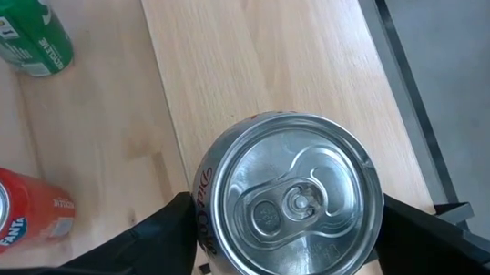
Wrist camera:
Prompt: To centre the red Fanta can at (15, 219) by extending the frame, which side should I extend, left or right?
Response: left

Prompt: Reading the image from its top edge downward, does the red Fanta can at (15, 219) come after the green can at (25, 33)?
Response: yes

